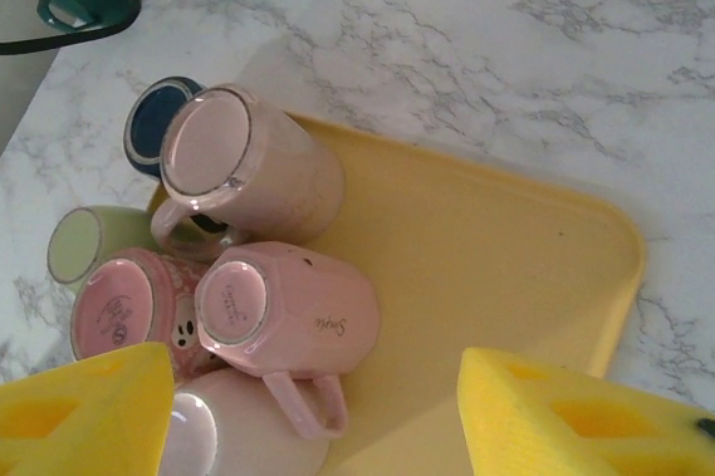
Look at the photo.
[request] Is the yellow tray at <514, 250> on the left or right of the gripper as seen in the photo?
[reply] Right
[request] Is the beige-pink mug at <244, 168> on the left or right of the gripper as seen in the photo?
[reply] Left
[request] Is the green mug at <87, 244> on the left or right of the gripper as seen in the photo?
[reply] Left
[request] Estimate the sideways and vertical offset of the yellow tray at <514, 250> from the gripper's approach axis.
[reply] 125 mm to the right, 99 mm down
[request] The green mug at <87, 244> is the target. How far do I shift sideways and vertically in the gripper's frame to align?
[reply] 163 mm to the left, 116 mm down
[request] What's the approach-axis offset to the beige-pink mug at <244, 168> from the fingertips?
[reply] 194 mm
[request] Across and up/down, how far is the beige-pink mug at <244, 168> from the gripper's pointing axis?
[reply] 42 mm to the left, 43 mm down
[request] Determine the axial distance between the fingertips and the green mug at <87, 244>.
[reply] 227 mm
